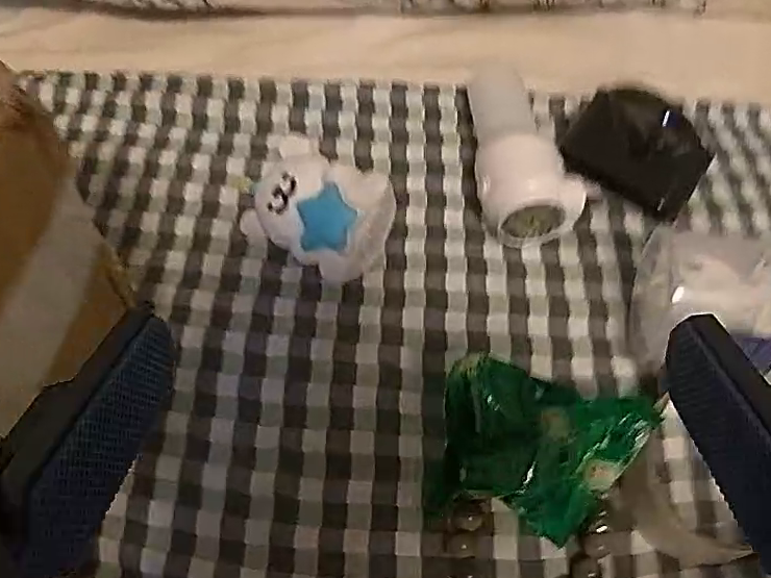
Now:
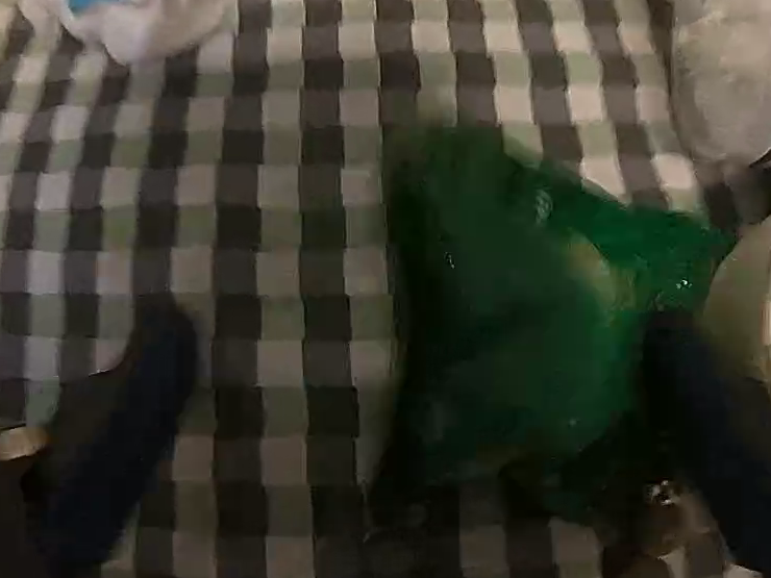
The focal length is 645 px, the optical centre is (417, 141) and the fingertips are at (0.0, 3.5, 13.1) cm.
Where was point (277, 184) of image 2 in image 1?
[410, 357]
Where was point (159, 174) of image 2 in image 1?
[344, 345]
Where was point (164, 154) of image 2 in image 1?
[346, 334]
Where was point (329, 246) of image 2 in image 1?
[437, 392]
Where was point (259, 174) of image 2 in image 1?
[401, 351]
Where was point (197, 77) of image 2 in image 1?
[363, 293]
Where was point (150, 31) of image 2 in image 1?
[347, 269]
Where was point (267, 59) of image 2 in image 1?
[404, 287]
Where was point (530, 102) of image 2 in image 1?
[547, 325]
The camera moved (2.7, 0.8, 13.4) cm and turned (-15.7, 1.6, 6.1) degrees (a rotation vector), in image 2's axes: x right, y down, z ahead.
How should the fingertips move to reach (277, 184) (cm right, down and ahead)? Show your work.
Same point in image 1: (410, 357)
Lens distortion: small
Without the rotation = (410, 357) rotated by (15.7, -1.6, -6.1) degrees = (405, 174)
Parallax in x = 405 − 277 = 128 px
Pixels from centre = 405 − 417 = -12 px
Depth = (focal length × move right − pixels from centre × move ahead) / parallax = (645 × 2.7 − (-12) × 13.4) / 128 = (1741.5 − (-160.8)) / 128 = 1902.3 / 128 = 14.9 cm
Right of the camera = (x − centre x) × depth / focal length = (277 − 417) × 14.9 / 645 = -3.2 cm
Down from the camera = (y − centre y) × depth / focal length = (184 − 141) × 14.9 / 645 = 1.0 cm
From the fingertips = (right, down, depth) − fingertips = (-3.2, 1.0, 14.9) − (0.0, 3.5, 13.1) = (-3.2, -2.5, 1.8) cm
Between the fingers? no
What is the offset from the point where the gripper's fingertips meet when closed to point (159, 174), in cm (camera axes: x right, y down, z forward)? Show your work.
Same point in image 1: (344, 345)
Lens distortion: small
Without the rotation = (344, 345) rotated by (15.7, -1.6, -6.1) degrees = (342, 170)
Parallax in x = 342 − 159 = 183 px
Pixels from centre = 342 − 417 = -75 px
Depth = (focal length × move right − pixels from centre × move ahead) / parallax = (645 × 2.7 − (-75) × 13.4) / 183 = (1741.5 − (-1005)) / 183 = 2746.5 / 183 = 15.0 cm
Right of the camera ≈ -6.4 cm
Down from the camera ≈ 0.8 cm
From the fingertips = (right, down, depth) − fingertips = (-6.4, 0.8, 15.0) − (0.0, 3.5, 13.1) = (-6.4, -2.7, 1.9) cm
Between the fingers? no
